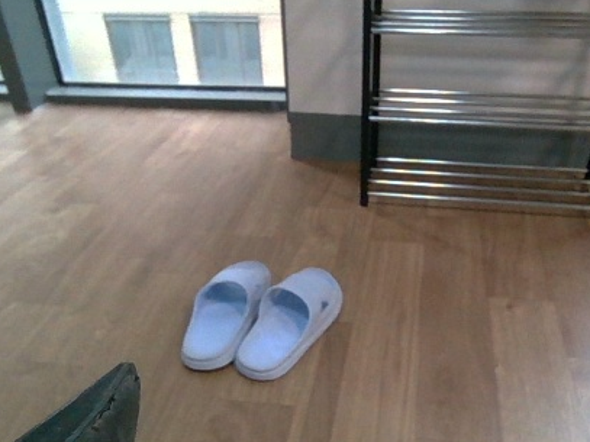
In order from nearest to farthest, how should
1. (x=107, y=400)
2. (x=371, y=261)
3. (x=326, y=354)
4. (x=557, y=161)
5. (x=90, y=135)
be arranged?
1. (x=107, y=400)
2. (x=326, y=354)
3. (x=371, y=261)
4. (x=557, y=161)
5. (x=90, y=135)

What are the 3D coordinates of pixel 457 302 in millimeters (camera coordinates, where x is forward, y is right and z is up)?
(926, 266, -133)

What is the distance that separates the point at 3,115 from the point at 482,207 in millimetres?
1481

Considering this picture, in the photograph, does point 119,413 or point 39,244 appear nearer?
point 119,413

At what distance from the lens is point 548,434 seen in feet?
2.260

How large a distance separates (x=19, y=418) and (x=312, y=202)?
0.697m

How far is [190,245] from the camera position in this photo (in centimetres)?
111.9

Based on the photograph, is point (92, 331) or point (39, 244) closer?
point (92, 331)

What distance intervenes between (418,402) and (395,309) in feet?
0.651

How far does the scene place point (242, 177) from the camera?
1380 millimetres

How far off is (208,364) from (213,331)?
0.054 m

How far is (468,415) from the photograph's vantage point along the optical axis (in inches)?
28.45

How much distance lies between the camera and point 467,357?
2.673ft

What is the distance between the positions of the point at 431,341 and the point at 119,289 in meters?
0.533

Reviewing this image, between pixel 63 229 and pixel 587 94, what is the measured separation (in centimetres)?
113.6

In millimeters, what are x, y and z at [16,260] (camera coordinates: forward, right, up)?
(1103, -517, -74)

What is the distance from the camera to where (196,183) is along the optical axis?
53.52 inches

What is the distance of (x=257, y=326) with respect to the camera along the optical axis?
848mm

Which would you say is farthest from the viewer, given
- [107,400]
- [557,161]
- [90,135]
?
[90,135]

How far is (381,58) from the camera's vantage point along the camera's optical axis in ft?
4.163

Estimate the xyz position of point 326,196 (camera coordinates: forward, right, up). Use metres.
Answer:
(1.269, 0.071, 0.053)

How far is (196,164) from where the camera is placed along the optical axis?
1.462 metres

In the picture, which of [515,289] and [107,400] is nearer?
[107,400]
